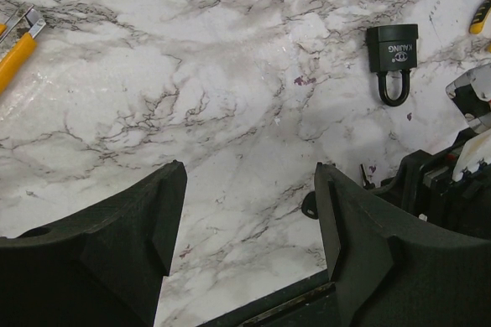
What's the z-distance of the yellow utility knife at pixel <5, 70> from the camera? No need to be exact.

~238mm

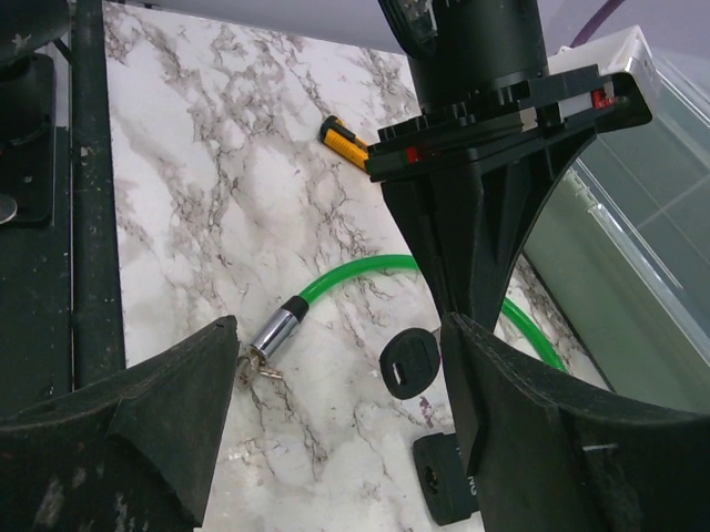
What's the z-distance of the glossy green hose at pixel <378, 263> from the camera? No need to be exact.

~399mm

